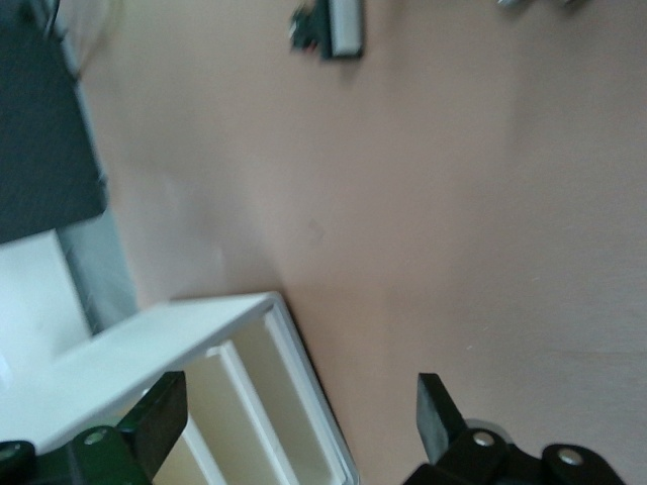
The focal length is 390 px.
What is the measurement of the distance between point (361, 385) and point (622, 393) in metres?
0.243

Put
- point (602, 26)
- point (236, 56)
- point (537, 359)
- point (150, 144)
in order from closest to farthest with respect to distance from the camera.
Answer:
point (602, 26) < point (537, 359) < point (236, 56) < point (150, 144)

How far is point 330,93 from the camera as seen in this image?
321mm

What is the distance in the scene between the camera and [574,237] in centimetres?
24.3

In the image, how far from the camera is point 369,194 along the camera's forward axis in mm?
332

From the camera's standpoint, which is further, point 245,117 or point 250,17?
point 245,117

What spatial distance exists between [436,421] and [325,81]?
0.275 m

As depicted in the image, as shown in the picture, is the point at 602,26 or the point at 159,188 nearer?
the point at 602,26

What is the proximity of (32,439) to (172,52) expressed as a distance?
1.304 ft

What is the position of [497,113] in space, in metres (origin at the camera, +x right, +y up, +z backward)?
(0.108, 0.084, -0.245)

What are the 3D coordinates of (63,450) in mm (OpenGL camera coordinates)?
(-71, -55, -105)

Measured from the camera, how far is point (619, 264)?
0.232m

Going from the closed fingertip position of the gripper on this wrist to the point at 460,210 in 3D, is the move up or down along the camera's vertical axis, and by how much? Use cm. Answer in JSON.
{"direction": "up", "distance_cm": 8.9}

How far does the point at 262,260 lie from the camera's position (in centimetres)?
46.7

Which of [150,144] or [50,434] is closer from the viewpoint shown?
[50,434]

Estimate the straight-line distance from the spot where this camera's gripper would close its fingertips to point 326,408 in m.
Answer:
0.349

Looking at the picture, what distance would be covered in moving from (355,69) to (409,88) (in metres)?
0.049

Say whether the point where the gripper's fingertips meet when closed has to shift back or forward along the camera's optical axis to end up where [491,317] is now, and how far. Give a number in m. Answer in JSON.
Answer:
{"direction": "forward", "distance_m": 0.135}

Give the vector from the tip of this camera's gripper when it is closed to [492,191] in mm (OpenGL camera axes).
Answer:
(123, 100, -101)

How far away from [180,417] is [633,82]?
26.4 cm

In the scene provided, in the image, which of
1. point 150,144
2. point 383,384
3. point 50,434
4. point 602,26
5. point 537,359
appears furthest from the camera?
point 150,144

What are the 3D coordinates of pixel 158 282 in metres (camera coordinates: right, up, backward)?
(-0.300, -0.063, -0.696)

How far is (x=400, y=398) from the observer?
39.9 cm

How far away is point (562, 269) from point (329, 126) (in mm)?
207

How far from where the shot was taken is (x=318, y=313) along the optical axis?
43.5 cm

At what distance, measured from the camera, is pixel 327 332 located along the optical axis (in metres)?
0.439

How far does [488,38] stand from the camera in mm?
233
